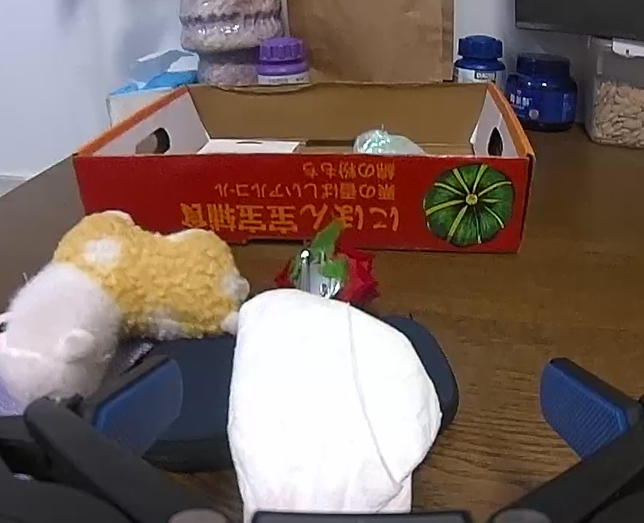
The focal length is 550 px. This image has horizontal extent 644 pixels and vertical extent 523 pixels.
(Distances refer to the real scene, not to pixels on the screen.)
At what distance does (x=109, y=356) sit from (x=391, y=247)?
20.6 centimetres

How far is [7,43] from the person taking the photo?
2.925 feet

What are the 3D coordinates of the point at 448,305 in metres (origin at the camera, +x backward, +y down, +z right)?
(-0.318, 0.026, 0.074)

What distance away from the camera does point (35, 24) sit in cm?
85.1

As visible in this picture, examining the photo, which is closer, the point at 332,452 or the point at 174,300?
the point at 332,452

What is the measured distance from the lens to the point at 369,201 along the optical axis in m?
0.357

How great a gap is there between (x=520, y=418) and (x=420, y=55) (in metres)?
0.487

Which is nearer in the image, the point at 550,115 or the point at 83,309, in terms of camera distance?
the point at 83,309

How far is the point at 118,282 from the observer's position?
0.248 metres

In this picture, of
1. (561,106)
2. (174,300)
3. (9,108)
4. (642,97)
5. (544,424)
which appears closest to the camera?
(544,424)

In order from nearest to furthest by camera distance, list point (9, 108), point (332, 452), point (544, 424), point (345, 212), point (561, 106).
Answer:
1. point (332, 452)
2. point (544, 424)
3. point (345, 212)
4. point (561, 106)
5. point (9, 108)

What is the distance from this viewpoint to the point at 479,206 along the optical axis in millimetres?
346

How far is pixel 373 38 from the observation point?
2.002ft

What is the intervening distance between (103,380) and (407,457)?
141 mm

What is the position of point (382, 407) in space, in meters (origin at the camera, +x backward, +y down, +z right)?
(-0.194, 0.053, 0.021)

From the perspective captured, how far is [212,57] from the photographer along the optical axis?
2.133 ft

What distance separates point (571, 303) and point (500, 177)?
0.297ft

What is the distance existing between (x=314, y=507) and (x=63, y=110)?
95.7cm

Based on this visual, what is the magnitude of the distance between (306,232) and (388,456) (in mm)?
224

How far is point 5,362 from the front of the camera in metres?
0.208

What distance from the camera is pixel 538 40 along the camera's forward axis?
24.39 inches

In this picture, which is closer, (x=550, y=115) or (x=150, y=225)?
(x=150, y=225)

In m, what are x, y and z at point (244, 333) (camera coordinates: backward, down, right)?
(-0.231, 0.031, -0.033)
